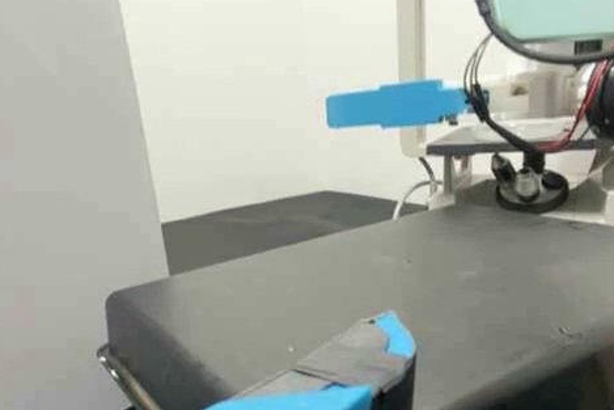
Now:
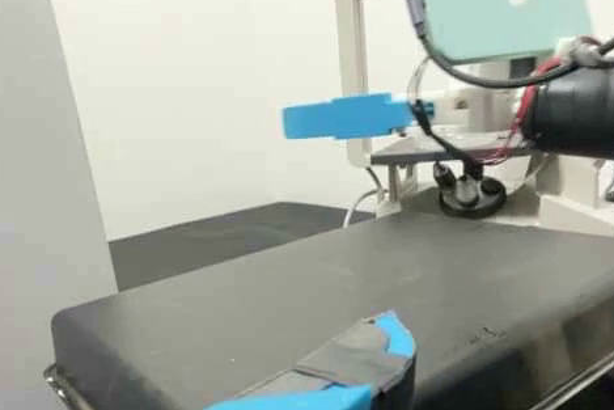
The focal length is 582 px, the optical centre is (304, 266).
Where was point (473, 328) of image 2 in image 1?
[544, 328]
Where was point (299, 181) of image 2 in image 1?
[346, 171]
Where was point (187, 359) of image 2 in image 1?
[241, 346]
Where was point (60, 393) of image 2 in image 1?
[113, 373]
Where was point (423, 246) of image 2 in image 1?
[483, 241]
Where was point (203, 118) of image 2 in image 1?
[253, 105]
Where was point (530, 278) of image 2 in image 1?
[603, 278]
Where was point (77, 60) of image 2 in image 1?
[133, 45]
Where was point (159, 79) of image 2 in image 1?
[211, 65]
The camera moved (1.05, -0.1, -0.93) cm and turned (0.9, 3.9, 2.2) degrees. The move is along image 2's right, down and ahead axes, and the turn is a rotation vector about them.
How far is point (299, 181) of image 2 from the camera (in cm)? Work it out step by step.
Same point in image 1: (346, 171)
Lens distortion: small
Corrected for the turn = (346, 171) rotated by (-0.9, -3.9, -2.2) degrees = (303, 180)
Disparity in x = 303 − 299 = 4 px, too small to triangulate
Estimated depth ≈ 139.1 cm
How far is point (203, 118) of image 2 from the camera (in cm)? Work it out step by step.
Same point in image 1: (253, 105)
Lens distortion: small
Corrected for the turn = (253, 105) rotated by (-0.9, -3.9, -2.2) degrees = (207, 116)
Disparity in x = 207 − 203 = 4 px, too small to triangulate
Estimated depth ≈ 129.9 cm
